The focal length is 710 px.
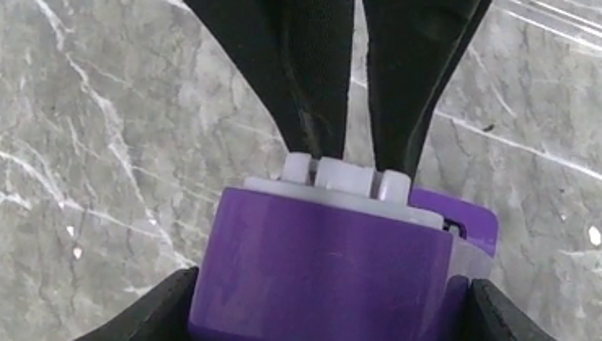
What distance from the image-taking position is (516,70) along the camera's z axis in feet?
1.047

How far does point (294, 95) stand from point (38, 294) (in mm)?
223

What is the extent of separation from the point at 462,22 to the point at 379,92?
0.088 ft

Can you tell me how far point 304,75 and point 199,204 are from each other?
0.629ft

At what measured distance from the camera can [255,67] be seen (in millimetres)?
134

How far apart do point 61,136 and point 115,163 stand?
2.9cm

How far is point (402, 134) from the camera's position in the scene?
0.457ft

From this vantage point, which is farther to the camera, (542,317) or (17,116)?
(17,116)

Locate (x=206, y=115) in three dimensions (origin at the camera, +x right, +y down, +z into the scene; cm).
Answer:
(-4.2, -2.5, 33.1)

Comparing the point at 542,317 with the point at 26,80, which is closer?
the point at 542,317

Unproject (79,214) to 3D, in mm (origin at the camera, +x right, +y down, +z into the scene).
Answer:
(-98, 20, 325)

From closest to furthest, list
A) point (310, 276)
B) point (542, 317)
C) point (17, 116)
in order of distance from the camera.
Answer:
point (310, 276) → point (542, 317) → point (17, 116)

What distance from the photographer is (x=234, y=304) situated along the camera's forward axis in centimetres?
11.0

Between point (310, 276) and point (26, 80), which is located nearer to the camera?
point (310, 276)

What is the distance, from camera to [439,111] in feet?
1.043

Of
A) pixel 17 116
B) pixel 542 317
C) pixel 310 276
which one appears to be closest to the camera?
pixel 310 276

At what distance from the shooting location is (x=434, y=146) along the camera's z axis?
31.4cm

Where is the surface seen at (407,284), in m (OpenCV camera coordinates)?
(0.017, 0.018, 0.110)

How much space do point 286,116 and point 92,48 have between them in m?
0.226

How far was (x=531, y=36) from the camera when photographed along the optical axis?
32.3cm

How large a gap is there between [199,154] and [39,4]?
112 mm

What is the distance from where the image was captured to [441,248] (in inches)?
4.47

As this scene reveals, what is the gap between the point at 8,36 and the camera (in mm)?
352
